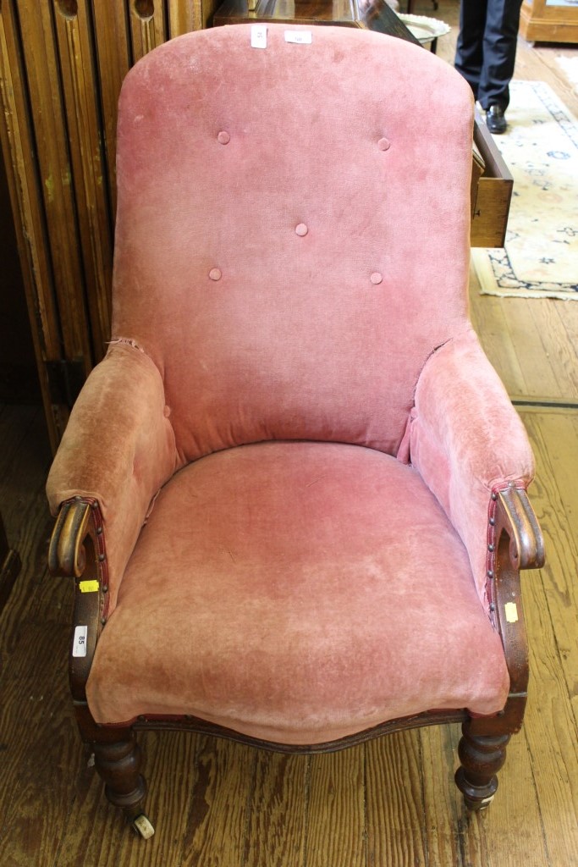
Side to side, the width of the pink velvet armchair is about 64 centimeters.
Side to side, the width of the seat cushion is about 47 centimeters.
